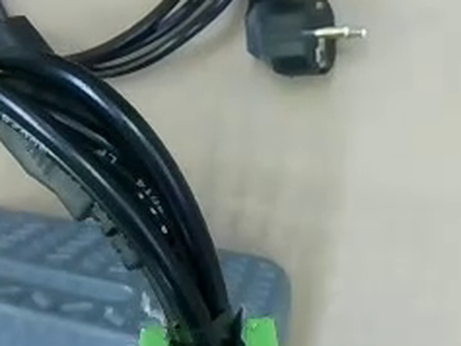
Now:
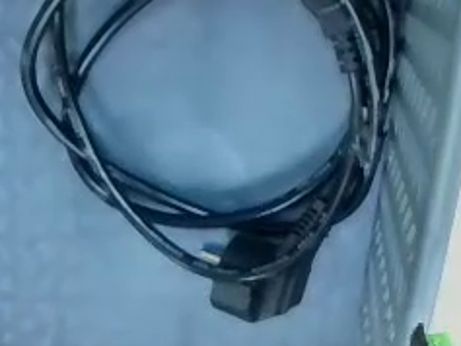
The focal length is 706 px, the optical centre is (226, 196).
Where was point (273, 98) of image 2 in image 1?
out of view
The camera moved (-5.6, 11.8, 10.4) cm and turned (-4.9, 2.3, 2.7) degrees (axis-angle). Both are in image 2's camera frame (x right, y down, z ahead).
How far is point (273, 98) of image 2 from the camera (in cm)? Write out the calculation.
Match in image 1: out of view, so can't triangulate
Depth by eye: about 30.0 cm
